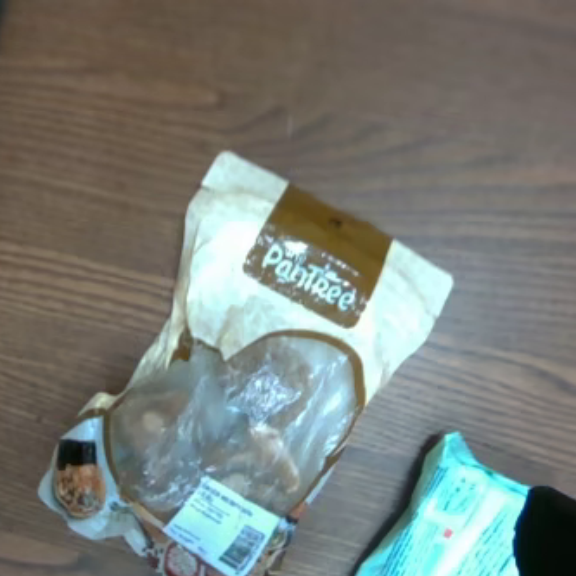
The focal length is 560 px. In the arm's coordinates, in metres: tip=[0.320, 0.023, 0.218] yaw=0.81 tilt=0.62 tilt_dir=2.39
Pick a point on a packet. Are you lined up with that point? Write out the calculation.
Packet: pixel (196, 457)
Spot straight below the gripper: (245, 441)
Gap right in the image ≈ -0.024 m
Gap up in the image ≈ -0.006 m
Image right, in the arm's axes = (cos(yaw), sin(yaw)) = (cos(0.81), sin(0.81)) = (0.689, 0.724)
Image up, in the arm's axes = (-sin(yaw), cos(yaw)) = (-0.724, 0.689)
Move = gap right × image right + gap up × image up = -0.024 × (0.689, 0.724) + (-0.006) × (-0.724, 0.689) = (-0.012, -0.022) m
Goal = tip + move = (0.320, 0.023) + (-0.012, -0.022) = (0.308, 0.001) m
Distance to move = √((-0.012)² + (-0.022)²) = 0.025 m
Lined up (within 0.02 m)? 0.025 ≥ 0.02, so no
